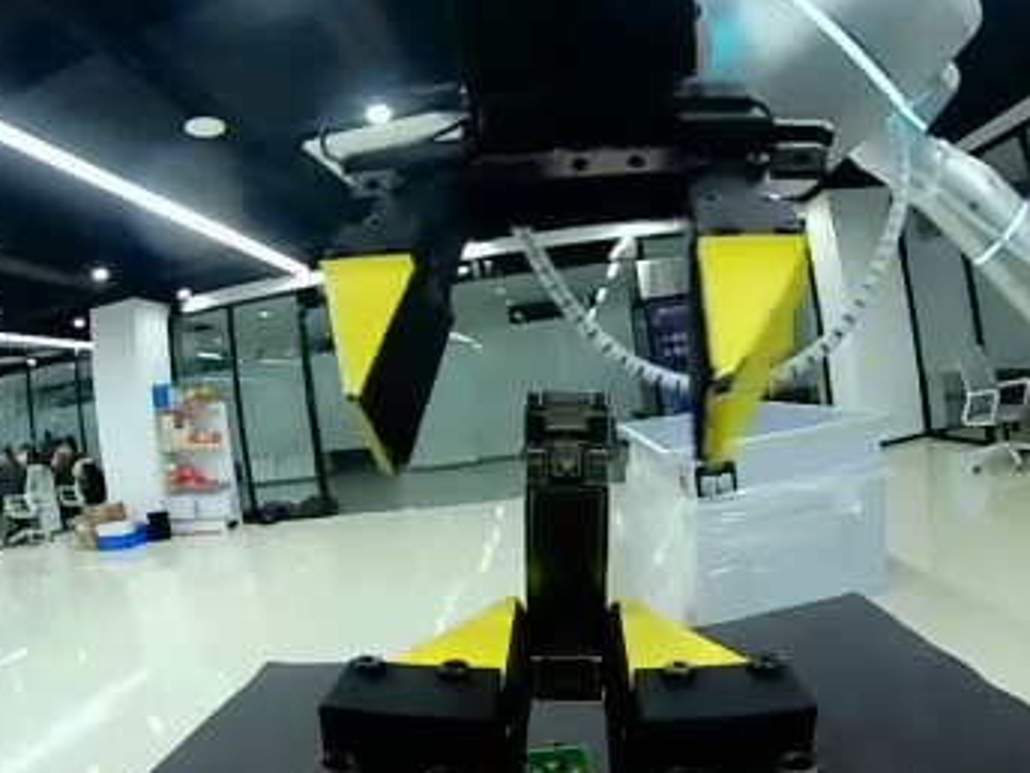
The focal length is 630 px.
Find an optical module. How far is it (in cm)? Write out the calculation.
Location: (570, 492)
Opposite edges: (525, 545), (609, 545)
Size in the image = 609 - 525 = 84 px
Physical size ~ 1.4 cm
Depth = focal length * physical size / size in the image = 630 * 1.4 / 84 = 10.5 cm
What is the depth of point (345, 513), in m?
5.223
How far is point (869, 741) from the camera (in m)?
0.361
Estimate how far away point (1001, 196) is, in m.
0.533
